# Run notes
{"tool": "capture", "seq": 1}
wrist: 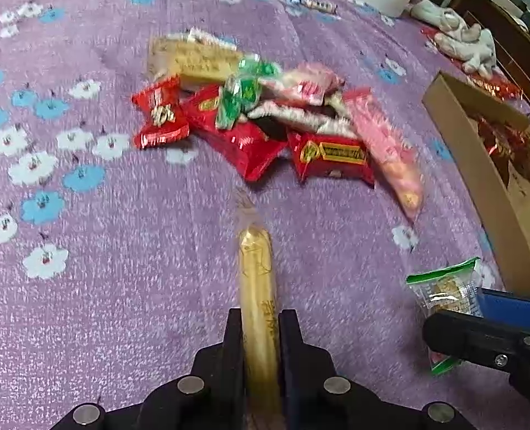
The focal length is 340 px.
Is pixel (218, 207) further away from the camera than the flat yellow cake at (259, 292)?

Yes

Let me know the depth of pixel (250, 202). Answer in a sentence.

That's 18.0 cm.

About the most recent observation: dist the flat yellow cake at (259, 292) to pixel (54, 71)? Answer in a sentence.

My estimate is 20.7 cm.

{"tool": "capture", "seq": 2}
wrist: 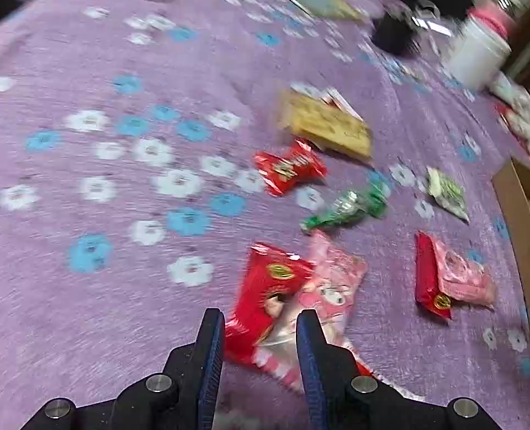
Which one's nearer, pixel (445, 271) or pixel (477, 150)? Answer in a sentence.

Pixel (445, 271) is in front.

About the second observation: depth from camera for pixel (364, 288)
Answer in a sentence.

The camera is 19.9 cm from pixel (364, 288).

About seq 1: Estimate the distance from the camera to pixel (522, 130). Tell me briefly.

35.4 cm from the camera.

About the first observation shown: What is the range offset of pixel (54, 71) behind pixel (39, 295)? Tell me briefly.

6.8 cm behind.

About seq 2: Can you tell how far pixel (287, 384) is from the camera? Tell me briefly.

Somewhere near 15.0 cm.

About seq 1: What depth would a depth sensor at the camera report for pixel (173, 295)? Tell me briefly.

Roughly 14.1 cm.

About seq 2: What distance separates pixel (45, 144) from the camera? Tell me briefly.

Roughly 18.1 cm from the viewpoint.

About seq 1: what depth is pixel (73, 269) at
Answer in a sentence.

I'd estimate 13.2 cm.

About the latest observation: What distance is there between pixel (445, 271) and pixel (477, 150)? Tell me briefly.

Approximately 23.1 cm.

